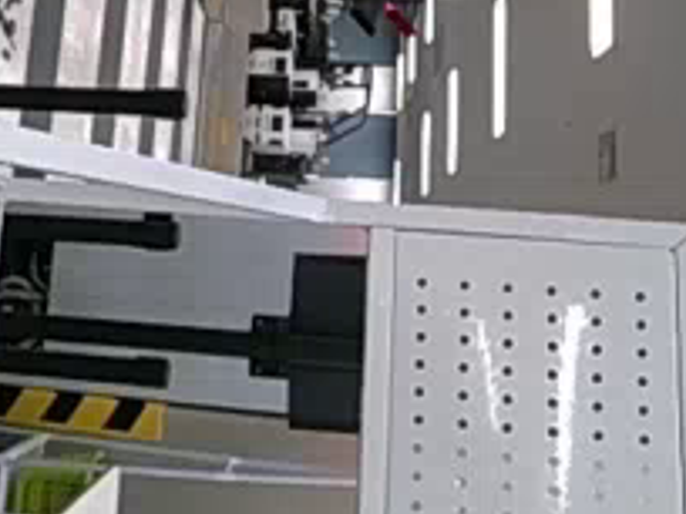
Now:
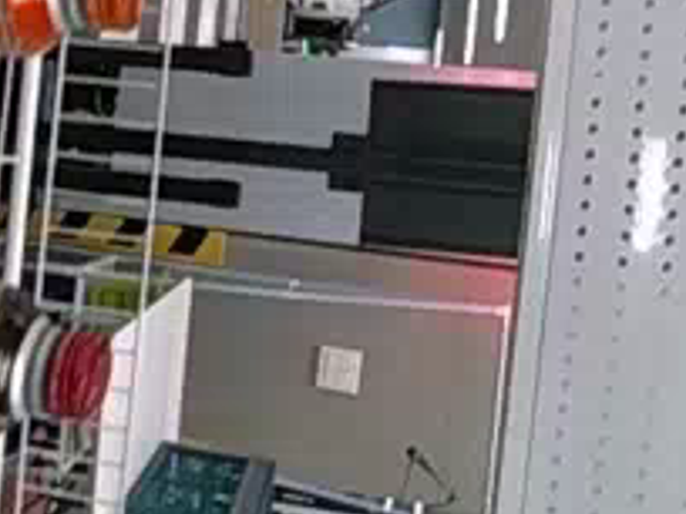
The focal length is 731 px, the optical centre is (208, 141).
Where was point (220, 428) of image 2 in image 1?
out of view
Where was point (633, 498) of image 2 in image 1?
out of view
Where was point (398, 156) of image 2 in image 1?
[318, 338]
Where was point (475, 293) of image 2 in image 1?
hidden
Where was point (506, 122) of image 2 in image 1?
hidden
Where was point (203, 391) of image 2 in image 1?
out of view
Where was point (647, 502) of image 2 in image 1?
out of view
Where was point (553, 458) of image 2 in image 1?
out of view
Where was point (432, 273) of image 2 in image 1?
hidden
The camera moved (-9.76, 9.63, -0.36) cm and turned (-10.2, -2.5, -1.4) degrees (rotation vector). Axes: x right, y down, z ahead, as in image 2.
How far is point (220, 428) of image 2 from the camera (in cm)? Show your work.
In image 1: out of view, so can't triangulate
Depth by eye ≈ 216.6 cm
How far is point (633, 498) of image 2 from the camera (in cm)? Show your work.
In image 1: out of view, so can't triangulate
Depth by eye ≈ 44.3 cm
